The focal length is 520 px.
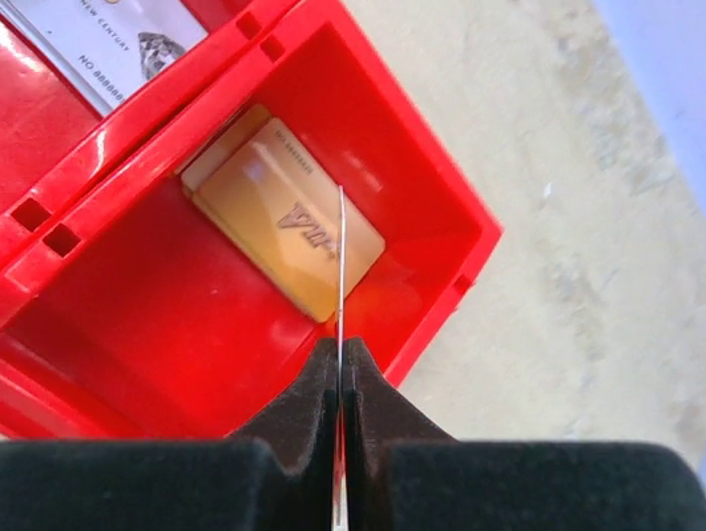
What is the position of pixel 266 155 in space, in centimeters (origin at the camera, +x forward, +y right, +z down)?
(23.9, -3.9, -5.0)

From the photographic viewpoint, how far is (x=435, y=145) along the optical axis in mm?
205

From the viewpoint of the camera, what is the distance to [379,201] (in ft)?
0.814

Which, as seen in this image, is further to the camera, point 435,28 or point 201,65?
point 435,28

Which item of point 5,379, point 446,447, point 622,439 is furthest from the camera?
point 622,439

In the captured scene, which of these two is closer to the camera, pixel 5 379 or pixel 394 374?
pixel 5 379

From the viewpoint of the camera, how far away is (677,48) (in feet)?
1.296

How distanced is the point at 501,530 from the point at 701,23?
0.456 m

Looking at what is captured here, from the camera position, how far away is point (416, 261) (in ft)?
0.786

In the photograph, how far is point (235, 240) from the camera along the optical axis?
23.3 centimetres

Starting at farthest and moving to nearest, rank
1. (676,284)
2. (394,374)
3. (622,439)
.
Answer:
(676,284), (622,439), (394,374)

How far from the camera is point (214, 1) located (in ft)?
0.731

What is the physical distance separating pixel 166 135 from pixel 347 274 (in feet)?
0.415

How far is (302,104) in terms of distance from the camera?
0.226 metres

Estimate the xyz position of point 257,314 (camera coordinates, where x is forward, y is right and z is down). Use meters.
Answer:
(0.240, -0.044, 0.023)

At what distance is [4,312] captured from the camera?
0.431 feet

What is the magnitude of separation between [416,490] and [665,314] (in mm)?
461

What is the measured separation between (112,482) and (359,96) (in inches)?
7.34

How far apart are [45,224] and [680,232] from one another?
46.5 cm

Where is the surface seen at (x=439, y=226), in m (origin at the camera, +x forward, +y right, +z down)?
(0.234, 0.038, -0.017)

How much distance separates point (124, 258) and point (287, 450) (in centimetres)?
16.6

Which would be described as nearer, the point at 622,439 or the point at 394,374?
the point at 394,374

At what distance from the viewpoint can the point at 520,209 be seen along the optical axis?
34.0 centimetres
